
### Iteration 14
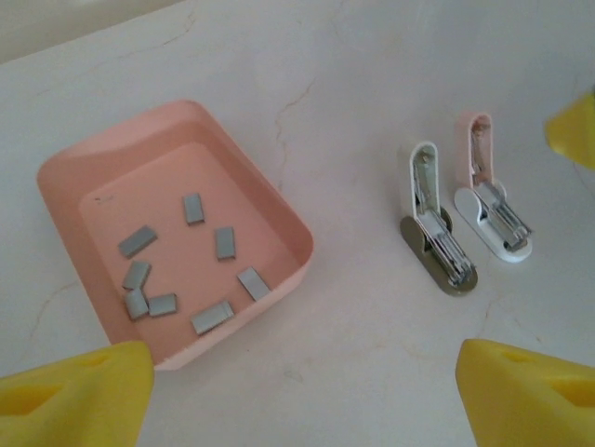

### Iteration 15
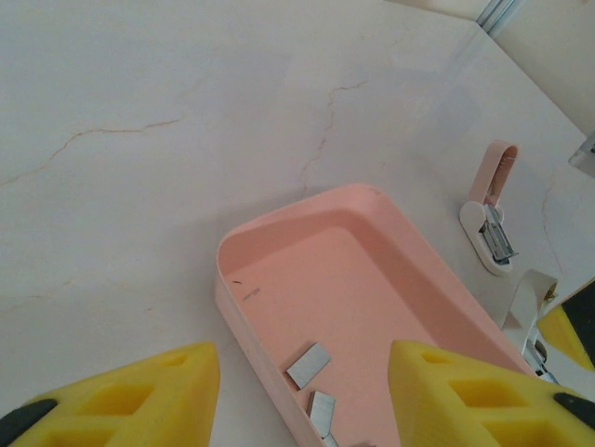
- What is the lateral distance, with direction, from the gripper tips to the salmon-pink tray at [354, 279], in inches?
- Right 1.4 inches
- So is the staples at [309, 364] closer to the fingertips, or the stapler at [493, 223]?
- The staples
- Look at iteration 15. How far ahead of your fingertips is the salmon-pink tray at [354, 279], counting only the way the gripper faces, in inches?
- About 5.5 inches
